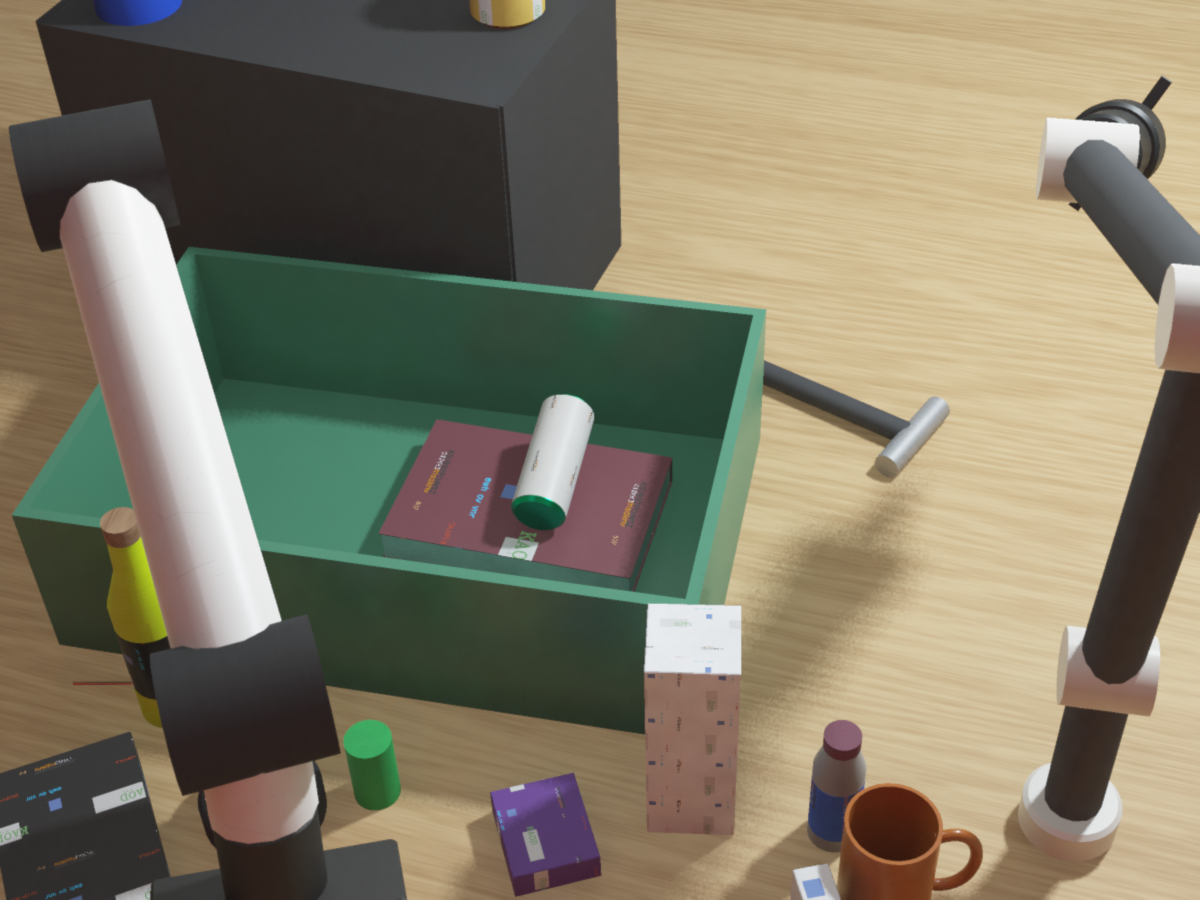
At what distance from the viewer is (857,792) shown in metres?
1.348

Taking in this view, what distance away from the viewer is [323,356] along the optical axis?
180.7 cm

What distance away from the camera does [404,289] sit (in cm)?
172.0

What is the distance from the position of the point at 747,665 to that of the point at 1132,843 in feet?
1.183

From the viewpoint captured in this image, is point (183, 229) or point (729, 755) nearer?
point (729, 755)

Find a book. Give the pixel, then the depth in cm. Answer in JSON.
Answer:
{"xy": [485, 530], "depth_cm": 163.0}

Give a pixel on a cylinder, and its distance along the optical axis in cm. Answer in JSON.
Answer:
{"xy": [372, 764], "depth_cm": 139.7}

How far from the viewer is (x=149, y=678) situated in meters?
1.464

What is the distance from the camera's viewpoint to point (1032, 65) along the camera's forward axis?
2.306 meters

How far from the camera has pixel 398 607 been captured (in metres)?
1.444

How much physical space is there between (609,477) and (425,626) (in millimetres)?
302

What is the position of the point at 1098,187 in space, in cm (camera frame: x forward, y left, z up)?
(117.2, -34.3, 18.1)

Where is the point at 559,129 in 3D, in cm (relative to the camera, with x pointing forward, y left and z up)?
(174.0, 4.1, 32.8)

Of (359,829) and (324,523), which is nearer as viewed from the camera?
(359,829)

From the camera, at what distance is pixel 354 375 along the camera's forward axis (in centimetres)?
181.6

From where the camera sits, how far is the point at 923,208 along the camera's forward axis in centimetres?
206.6

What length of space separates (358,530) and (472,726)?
0.274 metres

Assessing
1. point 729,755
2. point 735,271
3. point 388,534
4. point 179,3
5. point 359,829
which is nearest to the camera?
point 729,755

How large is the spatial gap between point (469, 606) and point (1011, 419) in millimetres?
667
